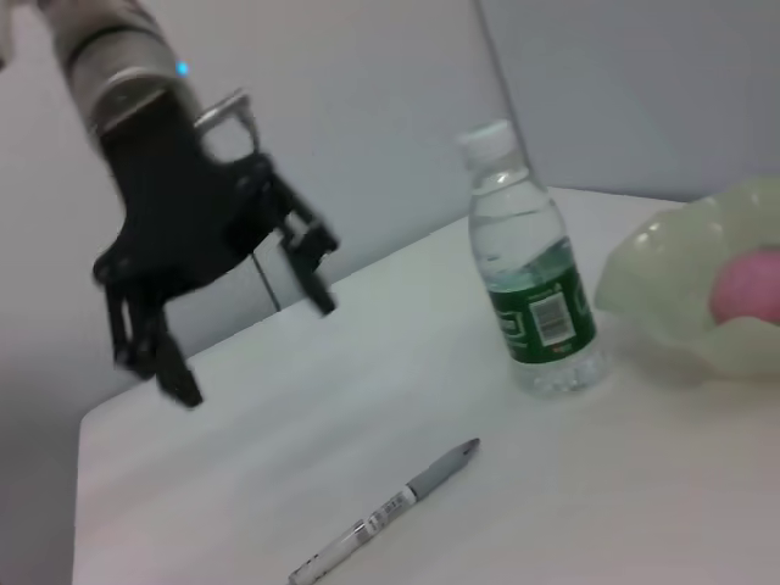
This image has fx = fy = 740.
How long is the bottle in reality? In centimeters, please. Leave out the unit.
17.5
